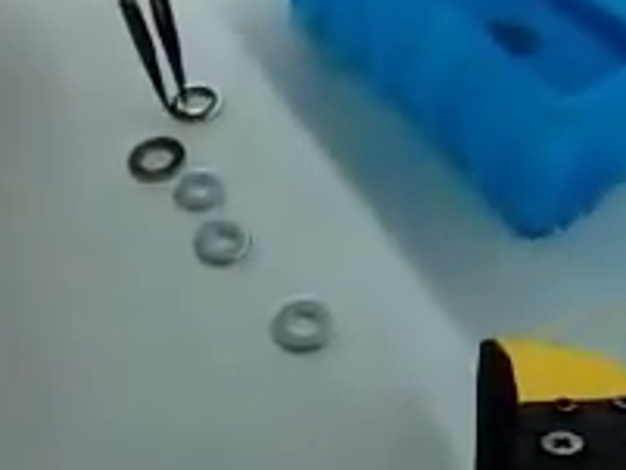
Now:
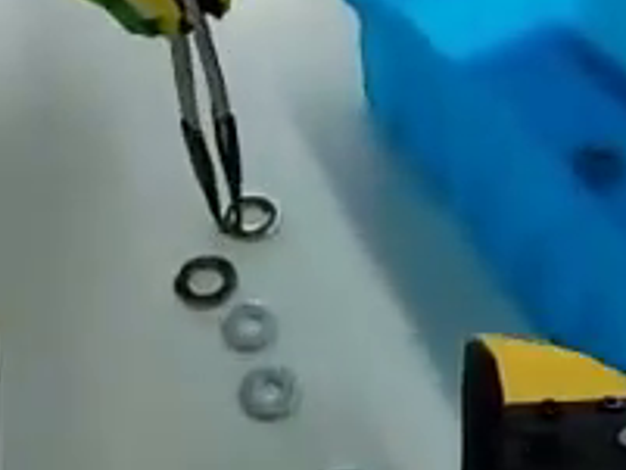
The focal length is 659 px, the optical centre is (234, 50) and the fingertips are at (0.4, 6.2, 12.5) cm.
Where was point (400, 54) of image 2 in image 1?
out of view
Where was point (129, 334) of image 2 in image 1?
[86, 218]
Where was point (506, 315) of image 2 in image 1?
[435, 170]
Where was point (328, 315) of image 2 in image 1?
[271, 178]
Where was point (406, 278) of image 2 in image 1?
[339, 144]
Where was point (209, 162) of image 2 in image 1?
[150, 40]
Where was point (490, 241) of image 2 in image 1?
[412, 105]
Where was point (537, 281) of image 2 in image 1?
[456, 127]
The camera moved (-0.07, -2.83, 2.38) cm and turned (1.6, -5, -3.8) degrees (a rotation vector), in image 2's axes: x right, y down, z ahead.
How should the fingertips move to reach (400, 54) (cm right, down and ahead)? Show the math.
In image 1: out of view, so can't triangulate
Depth by eye ≈ 20.3 cm
Right of the camera = (x - centre x) × depth / focal length = (400 - 234) × 20.3 / 659 = 5.1 cm
Down from the camera = (y - centre y) × depth / focal length = (54 - 50) × 20.3 / 659 = 0.1 cm
From the fingertips = (right, down, depth) - fingertips = (5.1, 0.1, 20.3) - (0.4, 6.2, 12.5) = (4.7, -6.1, 7.8) cm
Between the fingers? no
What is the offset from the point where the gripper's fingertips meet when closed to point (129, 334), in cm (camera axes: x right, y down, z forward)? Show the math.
In image 1: (86, 218)
Lens distortion: too large to triangulate
Depth by eye ≈ 17.6 cm
Right of the camera ≈ -3.0 cm
Down from the camera ≈ 8.2 cm
From the fingertips = (right, down, depth) - fingertips = (-3.0, 8.2, 17.6) - (0.4, 6.2, 12.5) = (-3.4, 2.0, 5.1) cm
Between the fingers? no
